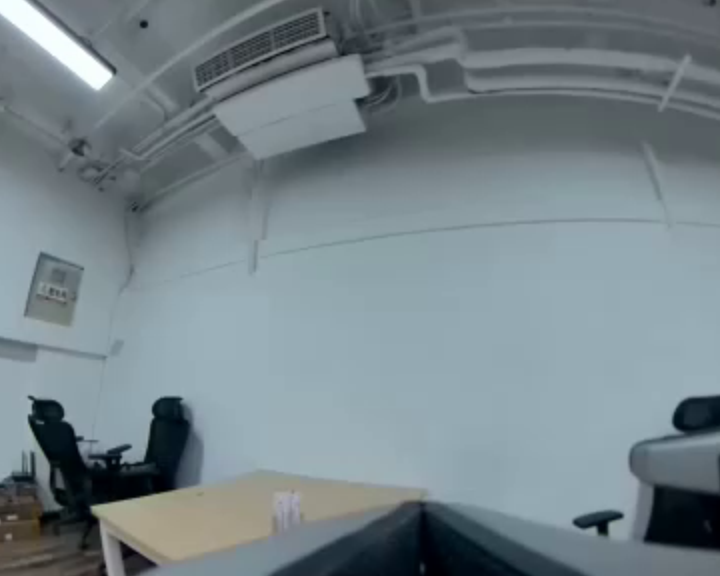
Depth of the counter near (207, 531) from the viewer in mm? 686 mm
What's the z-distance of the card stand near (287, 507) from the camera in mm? 775 mm
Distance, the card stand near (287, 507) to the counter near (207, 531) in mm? 261 mm
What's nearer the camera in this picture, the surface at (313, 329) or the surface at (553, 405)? The surface at (553, 405)
